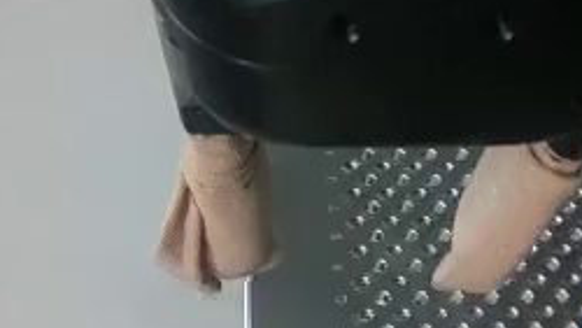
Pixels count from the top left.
### What is the distance between the camera and pixel column 185, row 291? Answer in mm. Roughly is fine.
377mm

### Please report the distance between the lens and pixel column 545, row 287. Answer in mm. Roughly is fine.
388mm

### In this picture, how far from the camera is pixel column 138, row 191? Answer in mm. Roughly is fine.
415mm

### Give the depth of pixel column 24, row 222 relative to the camera. Answer in mm. Roughly is fine.
399mm

